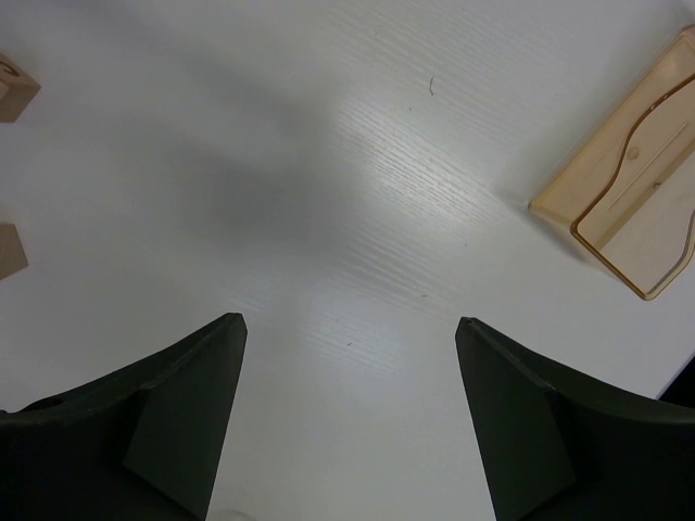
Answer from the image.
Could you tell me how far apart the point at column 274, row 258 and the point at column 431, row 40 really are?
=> The vector from the point at column 274, row 258 to the point at column 431, row 40 has a length of 0.175 meters.
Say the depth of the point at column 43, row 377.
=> From the look of it, the point at column 43, row 377 is 0.313 meters from the camera.
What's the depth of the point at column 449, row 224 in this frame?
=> The range from the camera to the point at column 449, row 224 is 0.303 meters.
